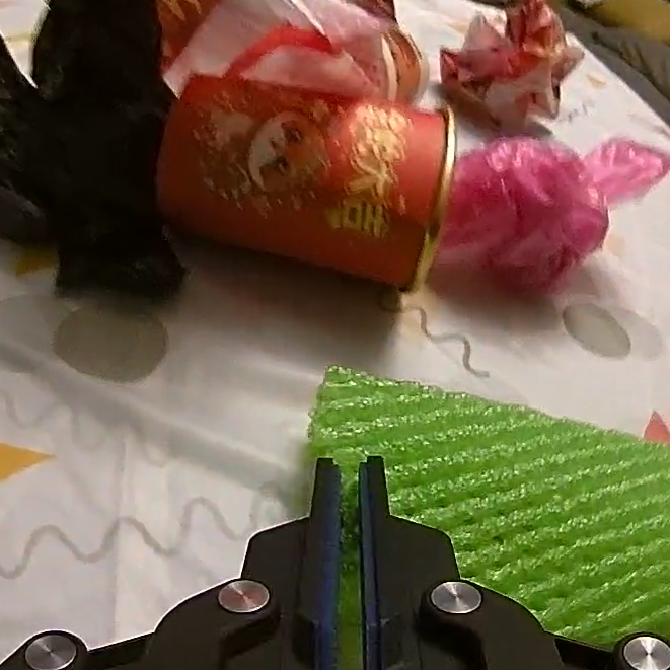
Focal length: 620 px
To grasp the red paper cup @ (307,178), the gripper must open about 5.0cm.
Depth comparison of the red paper cup @ (307,178) and the crumpled red wrapper @ (510,67): the farther is the crumpled red wrapper.
Checking the black crumpled bag @ (74,158) against the pink plastic ball @ (520,209), the farther from the camera turns out to be the pink plastic ball.
